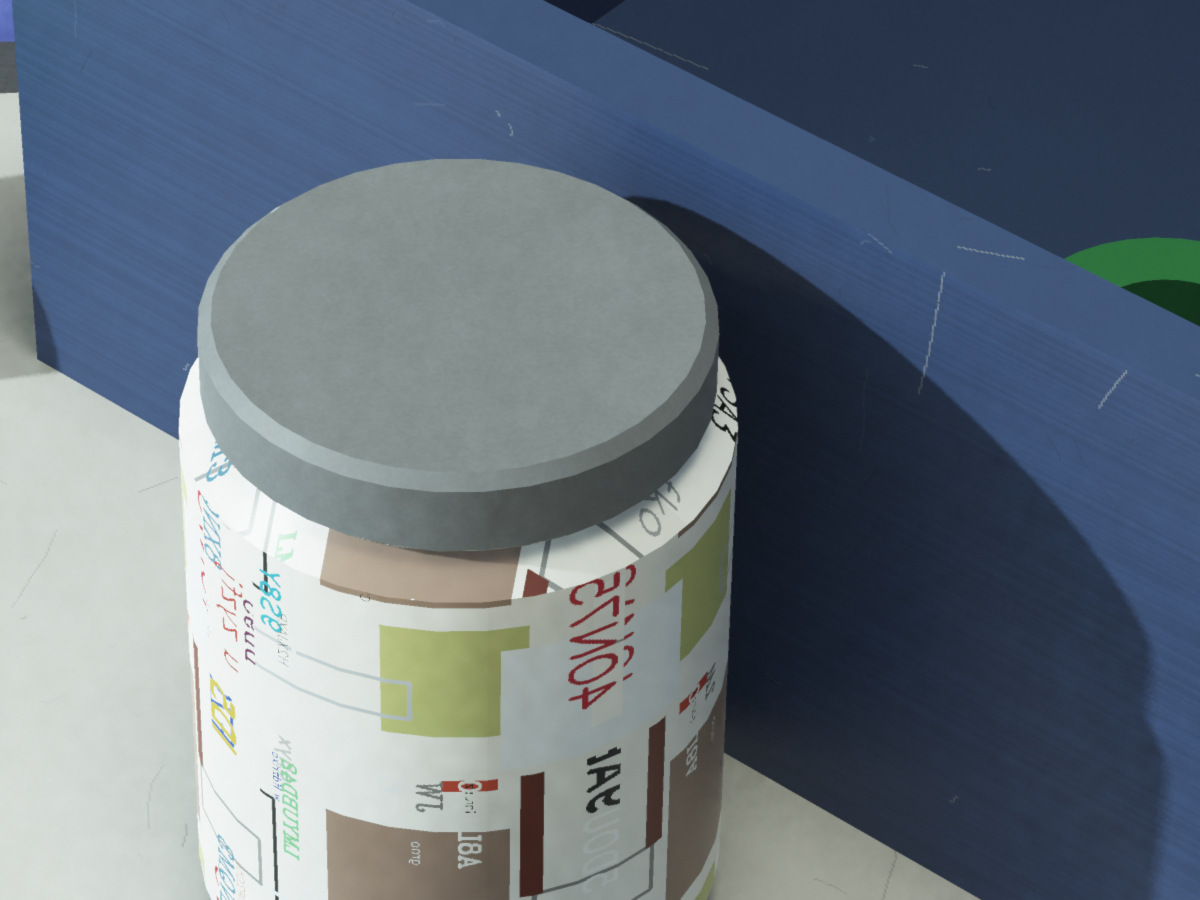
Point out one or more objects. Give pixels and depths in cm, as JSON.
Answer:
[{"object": "jar", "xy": [458, 545], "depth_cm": 74.1}]

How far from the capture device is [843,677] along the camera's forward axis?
826 millimetres

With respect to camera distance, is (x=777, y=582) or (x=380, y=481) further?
(x=777, y=582)

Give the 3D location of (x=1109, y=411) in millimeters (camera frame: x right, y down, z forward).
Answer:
(73, -6, 754)

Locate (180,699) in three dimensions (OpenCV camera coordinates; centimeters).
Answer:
(-6.9, 4.1, 86.5)

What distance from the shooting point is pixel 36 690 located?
0.866 metres

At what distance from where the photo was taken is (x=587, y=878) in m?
0.788

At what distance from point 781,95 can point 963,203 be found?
4.6 centimetres

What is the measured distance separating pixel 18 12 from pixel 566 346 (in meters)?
0.165

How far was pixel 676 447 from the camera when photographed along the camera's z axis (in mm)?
752

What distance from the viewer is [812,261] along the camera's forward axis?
0.780 metres

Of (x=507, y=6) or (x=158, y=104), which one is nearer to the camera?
(x=507, y=6)

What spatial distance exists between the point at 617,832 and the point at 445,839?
0.090 ft

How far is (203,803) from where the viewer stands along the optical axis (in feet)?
2.659

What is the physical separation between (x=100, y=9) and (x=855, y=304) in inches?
6.16

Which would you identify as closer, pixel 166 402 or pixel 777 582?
pixel 777 582

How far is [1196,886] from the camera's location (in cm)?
79.6

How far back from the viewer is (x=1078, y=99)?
989 mm
